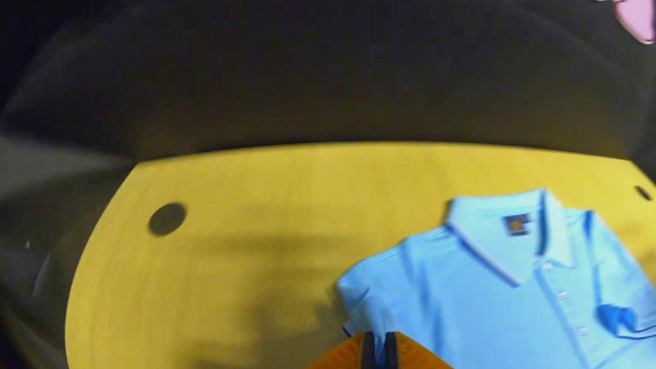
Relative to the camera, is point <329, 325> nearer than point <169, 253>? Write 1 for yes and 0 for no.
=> 1
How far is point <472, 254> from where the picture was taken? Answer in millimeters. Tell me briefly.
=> Roughly 220 millimeters.
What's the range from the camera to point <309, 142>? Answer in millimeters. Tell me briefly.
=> I'd estimate 375 millimeters.
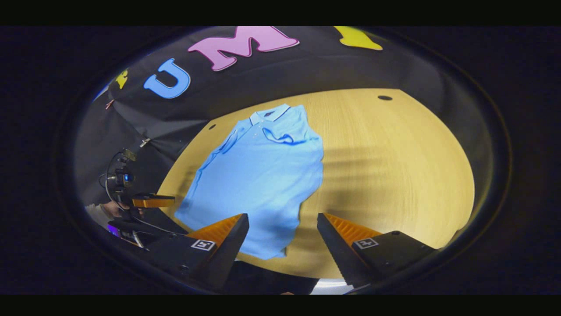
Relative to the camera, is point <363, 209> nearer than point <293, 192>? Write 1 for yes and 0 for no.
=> 1
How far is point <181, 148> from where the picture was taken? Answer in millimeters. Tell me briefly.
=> Roughly 836 millimeters.
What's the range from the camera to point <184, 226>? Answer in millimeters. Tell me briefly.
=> I'd estimate 303 millimeters.
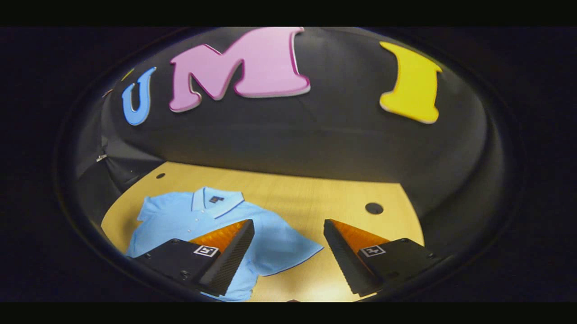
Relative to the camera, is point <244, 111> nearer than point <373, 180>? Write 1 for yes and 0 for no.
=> 1
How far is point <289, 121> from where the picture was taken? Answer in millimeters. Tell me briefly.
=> Roughly 302 millimeters.
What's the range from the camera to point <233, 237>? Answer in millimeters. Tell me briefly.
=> I'd estimate 100 millimeters.
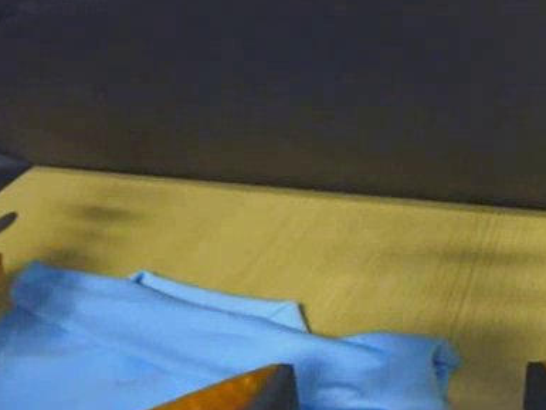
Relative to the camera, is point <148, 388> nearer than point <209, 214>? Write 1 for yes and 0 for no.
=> 1
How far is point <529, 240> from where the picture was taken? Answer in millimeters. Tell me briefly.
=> Roughly 244 millimeters.
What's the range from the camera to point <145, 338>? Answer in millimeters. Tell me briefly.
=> I'd estimate 262 millimeters.
